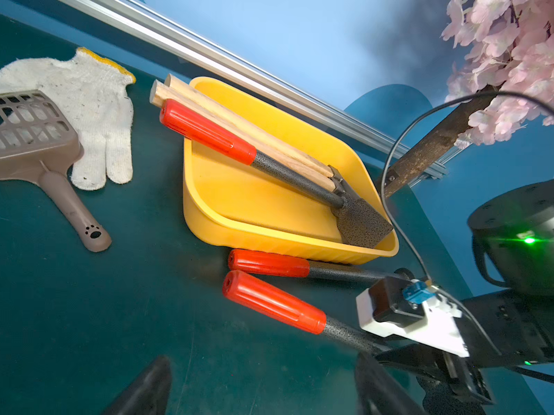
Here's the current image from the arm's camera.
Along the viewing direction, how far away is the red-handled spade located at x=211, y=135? 25.1 cm
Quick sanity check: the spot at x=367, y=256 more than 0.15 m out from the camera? yes
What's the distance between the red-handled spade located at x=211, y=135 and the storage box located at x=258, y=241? 12.0 cm
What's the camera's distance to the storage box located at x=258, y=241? 26.4 cm
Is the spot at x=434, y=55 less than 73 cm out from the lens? yes
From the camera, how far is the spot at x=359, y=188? 45.9 cm
